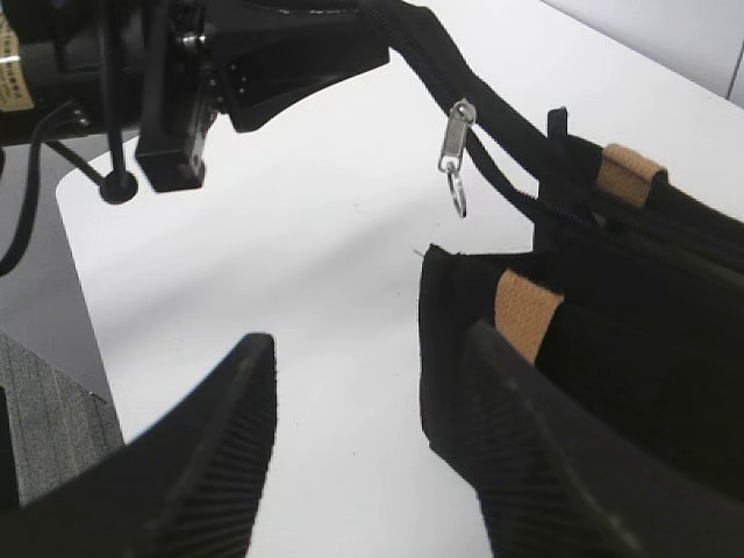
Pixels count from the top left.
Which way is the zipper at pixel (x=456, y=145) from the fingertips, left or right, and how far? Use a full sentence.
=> Relative to the jaws, the side-to-side position of the zipper at pixel (x=456, y=145) is 4.0 cm to the right.
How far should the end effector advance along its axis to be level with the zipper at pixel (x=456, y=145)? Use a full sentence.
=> The forward distance from the fingertips along the tool axis to the zipper at pixel (x=456, y=145) is 13.9 cm.
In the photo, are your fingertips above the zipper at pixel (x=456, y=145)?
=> No.
